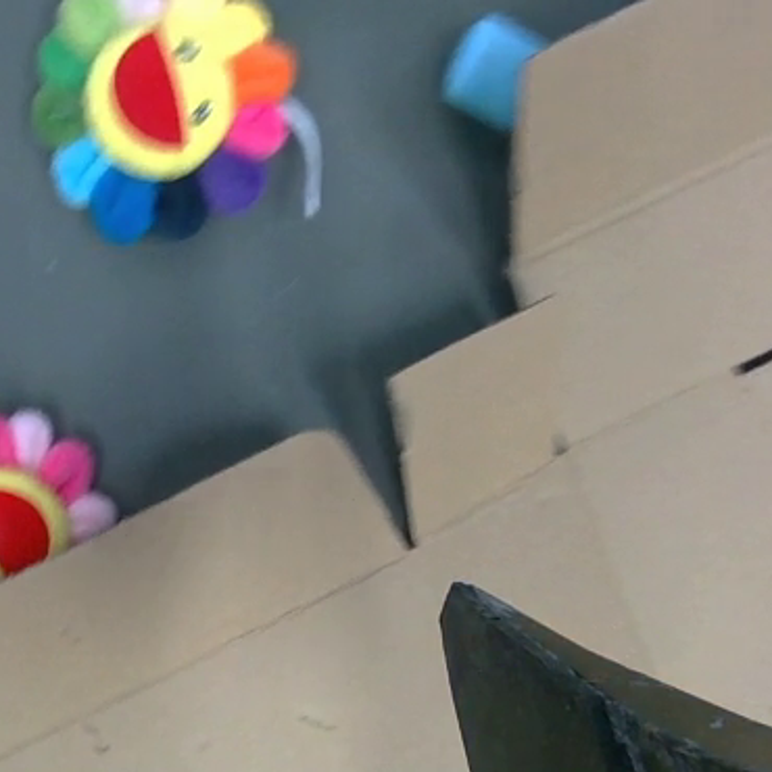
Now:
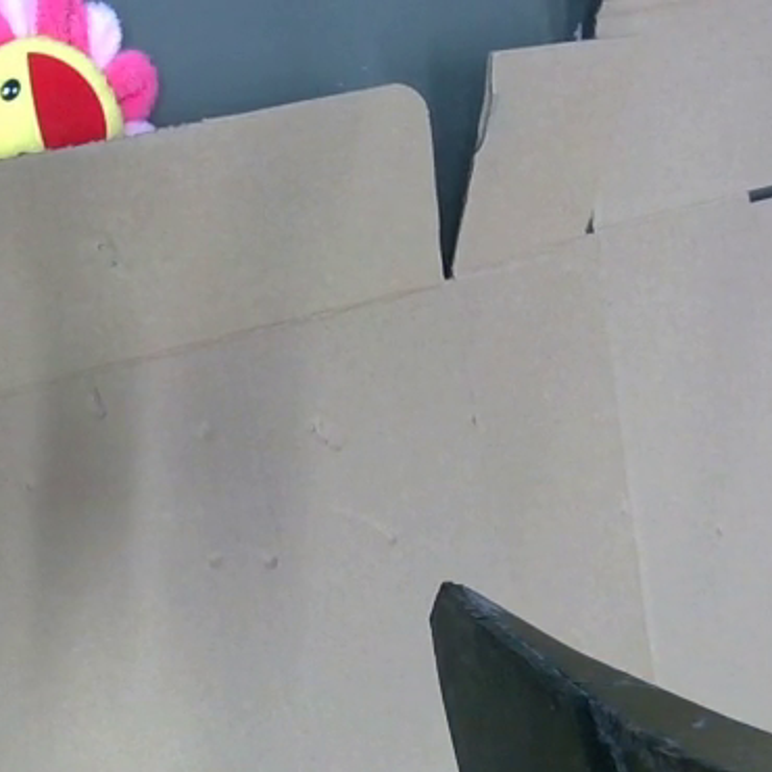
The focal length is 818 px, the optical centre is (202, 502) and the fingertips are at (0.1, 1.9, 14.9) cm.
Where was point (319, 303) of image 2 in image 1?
[285, 607]
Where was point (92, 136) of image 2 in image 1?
[42, 551]
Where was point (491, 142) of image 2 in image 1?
[418, 438]
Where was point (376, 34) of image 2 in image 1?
[305, 375]
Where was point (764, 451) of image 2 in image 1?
out of view
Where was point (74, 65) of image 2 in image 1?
[8, 489]
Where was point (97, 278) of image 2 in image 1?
[71, 649]
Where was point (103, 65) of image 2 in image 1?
[37, 465]
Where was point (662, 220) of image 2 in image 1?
[638, 422]
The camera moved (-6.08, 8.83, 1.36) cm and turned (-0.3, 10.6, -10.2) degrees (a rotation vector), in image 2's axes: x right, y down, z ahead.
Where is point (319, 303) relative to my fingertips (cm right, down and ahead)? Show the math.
Match in image 1: (285, 607)
Lens distortion: small
Without the rotation = (285, 607) rotated by (0.3, -10.6, 10.2) degrees = (114, 602)
Disparity in y = 602 - 303 = 299 px
Pixels from centre = 602 - 502 = 100 px
Depth = (focal length * move down - pixels from centre * move ahead) / disparity = (818 * 8.83 - 100 * 1.36) / 299 = (7222.94 - 136) / 299 = 7086.94 / 299 = 23.7 cm
Right of the camera = (x - centre x) * depth / focal length = (319 - 202) * 23.7 / 818 = 3.4 cm
Down from the camera = (y - centre y) * depth / focal length = (303 - 502) * 23.7 / 818 = -5.8 cm
From the fingertips = (right, down, depth) - fingertips = (3.4, -5.8, 23.7) - (0.1, 1.9, 14.9) = (3.3, -7.7, 8.8) cm
Between the fingers? no
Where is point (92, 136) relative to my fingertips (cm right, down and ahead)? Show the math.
Match in image 1: (42, 551)
Lens distortion: small
Without the rotation = (42, 551) rotated by (0.3, -10.6, 10.2) degrees = (-128, 505)
Disparity in y = 505 - 136 = 369 px
Pixels from centre = 505 - 502 = 3 px
Depth = (focal length * move down - pixels from centre * move ahead) / disparity = (818 * 8.83 - 3 * 1.36) / 369 = (7222.94 - 4.08) / 369 = 7218.86 / 369 = 19.6 cm
Right of the camera = (x - centre x) * depth / focal length = (92 - 202) * 19.6 / 818 = -2.6 cm
Down from the camera = (y - centre y) * depth / focal length = (136 - 502) * 19.6 / 818 = -8.8 cm
From the fingertips = (right, down, depth) - fingertips = (-2.6, -8.8, 19.6) - (0.1, 1.9, 14.9) = (-2.7, -10.7, 4.7) cm
Between the fingers? no
